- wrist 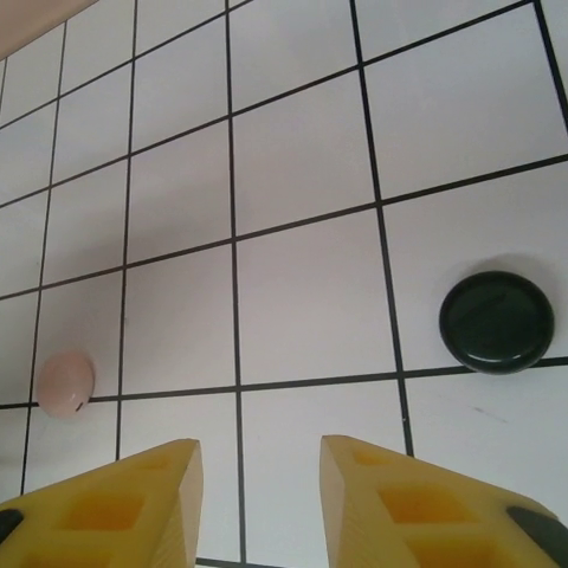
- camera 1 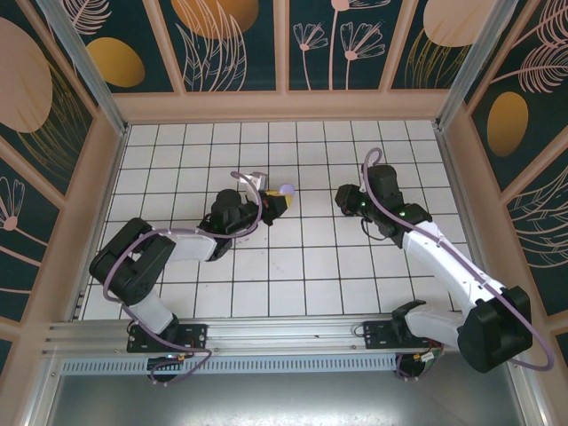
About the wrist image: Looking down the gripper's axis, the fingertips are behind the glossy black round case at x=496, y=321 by 118 millimeters.
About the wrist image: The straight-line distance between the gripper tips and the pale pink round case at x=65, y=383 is 288 millimeters.
